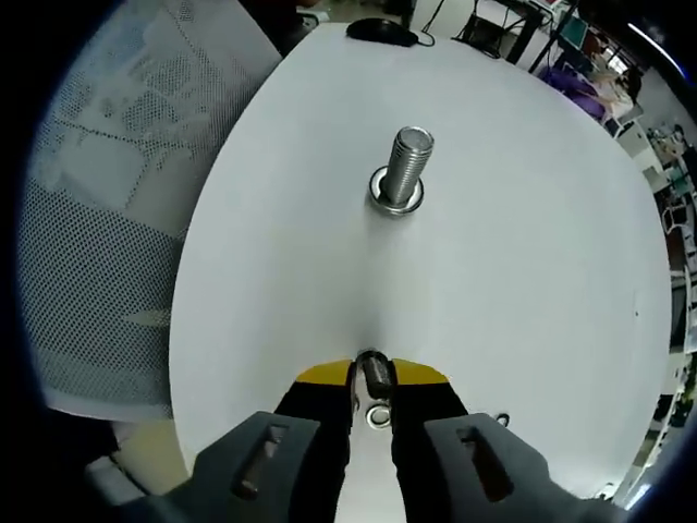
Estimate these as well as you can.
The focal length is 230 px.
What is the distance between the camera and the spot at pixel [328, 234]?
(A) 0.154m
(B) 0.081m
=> (A)
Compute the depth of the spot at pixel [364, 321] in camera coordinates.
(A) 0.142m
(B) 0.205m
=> (A)
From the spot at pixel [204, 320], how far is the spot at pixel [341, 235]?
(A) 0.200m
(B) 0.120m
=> (B)
